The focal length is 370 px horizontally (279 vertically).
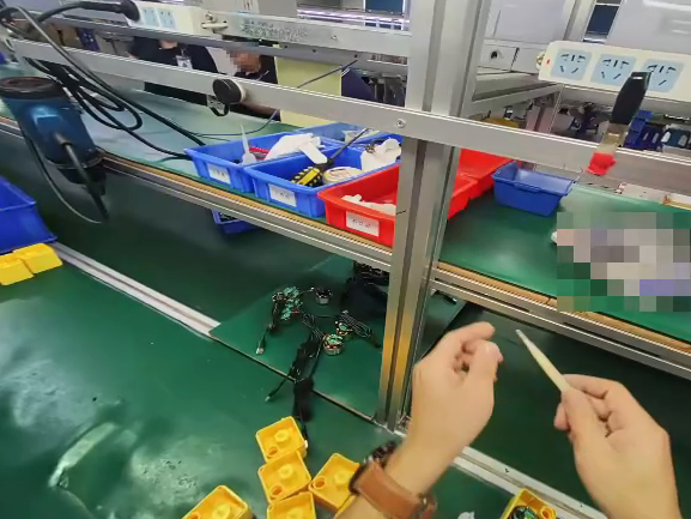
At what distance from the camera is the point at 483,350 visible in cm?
34.0

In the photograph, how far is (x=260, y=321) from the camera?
3.205 feet

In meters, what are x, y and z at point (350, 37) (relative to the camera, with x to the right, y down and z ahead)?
(0.002, -0.397, 0.474)

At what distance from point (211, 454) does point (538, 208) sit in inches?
30.51

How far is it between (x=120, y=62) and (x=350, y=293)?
74.4 cm

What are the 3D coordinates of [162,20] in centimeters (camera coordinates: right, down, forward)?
(-28.5, -50.3, 62.2)

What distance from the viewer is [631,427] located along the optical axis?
0.26m

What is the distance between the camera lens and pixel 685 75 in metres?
0.25

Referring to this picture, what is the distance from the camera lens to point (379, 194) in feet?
1.52

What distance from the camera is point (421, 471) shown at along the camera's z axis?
0.30m

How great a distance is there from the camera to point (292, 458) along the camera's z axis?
689 millimetres

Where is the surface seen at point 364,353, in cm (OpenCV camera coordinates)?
(4.8, 25.6, 84.2)

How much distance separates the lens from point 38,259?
4.278 ft

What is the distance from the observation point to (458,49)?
0.721ft
